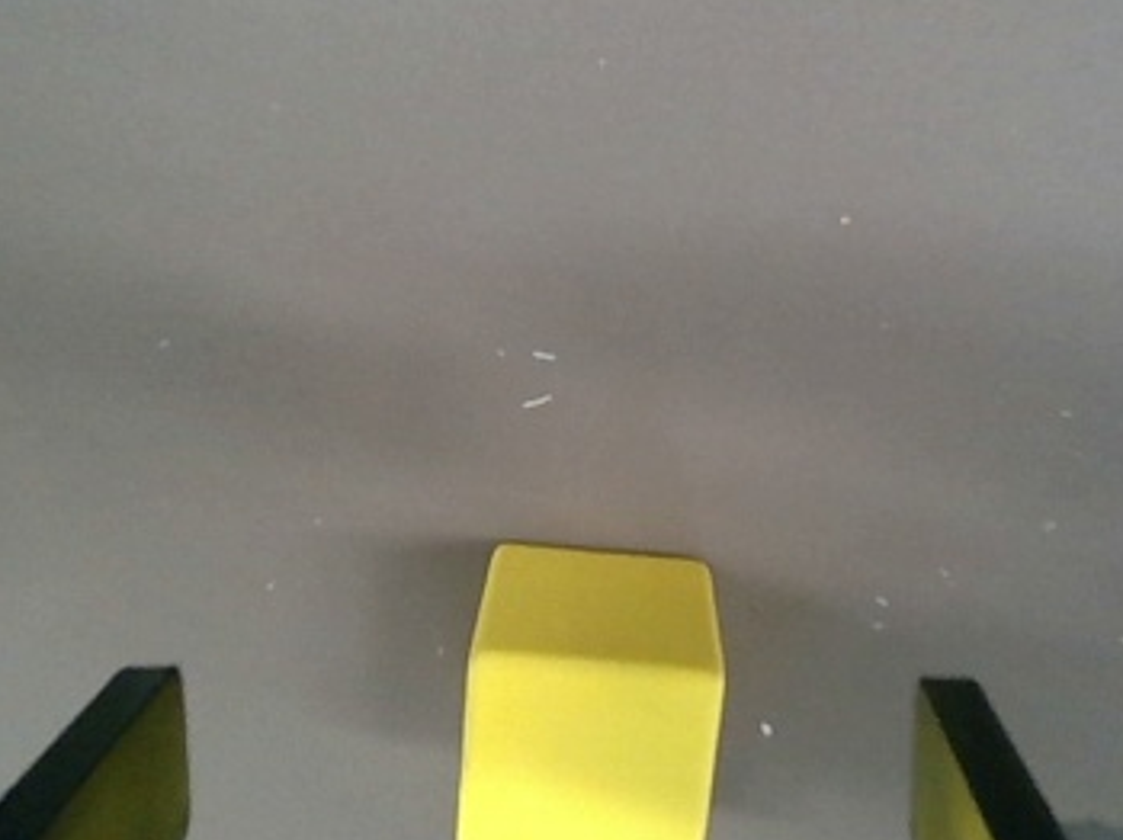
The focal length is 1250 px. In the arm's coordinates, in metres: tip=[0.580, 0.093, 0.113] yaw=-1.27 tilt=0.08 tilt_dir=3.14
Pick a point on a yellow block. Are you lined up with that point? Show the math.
Yellow block: at (595, 649)
Going straight down, the gripper lands at: (602, 419)
Error right in the picture ≈ 0.000 m
Error up in the picture ≈ -0.036 m
Picture right, in the arm's axes = (cos(yaw), sin(yaw)) = (cos(-1.27), sin(-1.27)) = (0.296, -0.955)
Picture up, in the arm's axes = (-sin(yaw), cos(yaw)) = (0.955, 0.296)
Move = error right * picture right + error up * picture up = 0.000 * (0.296, -0.955) + (-0.036) * (0.955, 0.296) = (-0.034, -0.011) m
Target = tip + move = (0.580, 0.093) + (-0.034, -0.011) = (0.546, 0.082) m
Distance to move = sqrt((-0.034)^2 + (-0.011)^2) = 0.036 m
Lined up (within 0.02 m)? 0.036 >= 0.02, so no
